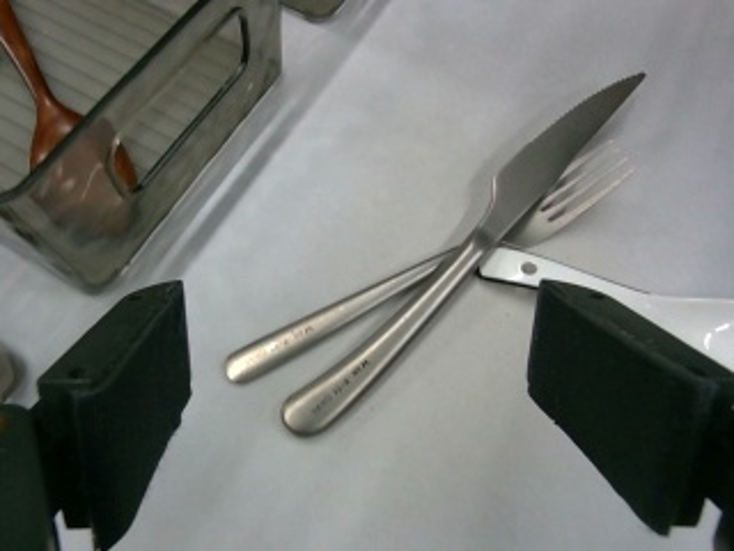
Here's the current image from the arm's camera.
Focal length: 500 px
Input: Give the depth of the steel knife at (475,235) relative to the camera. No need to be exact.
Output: 22 centimetres
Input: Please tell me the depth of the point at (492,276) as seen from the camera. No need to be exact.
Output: 22 centimetres
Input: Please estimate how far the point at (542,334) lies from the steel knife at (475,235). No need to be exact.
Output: 12 centimetres
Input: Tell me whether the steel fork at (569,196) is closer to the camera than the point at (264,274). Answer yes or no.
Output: no
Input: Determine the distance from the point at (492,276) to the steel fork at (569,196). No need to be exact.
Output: 6 centimetres
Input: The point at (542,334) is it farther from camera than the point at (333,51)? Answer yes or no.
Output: no
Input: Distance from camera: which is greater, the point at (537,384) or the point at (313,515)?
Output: the point at (313,515)
